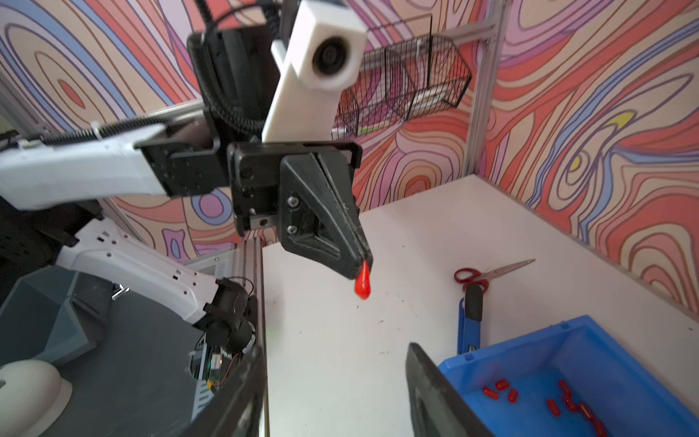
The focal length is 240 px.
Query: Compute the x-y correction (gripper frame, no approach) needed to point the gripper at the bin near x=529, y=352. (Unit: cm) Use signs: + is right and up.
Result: 26.0, -21.4
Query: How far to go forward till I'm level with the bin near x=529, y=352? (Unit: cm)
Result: 16.1
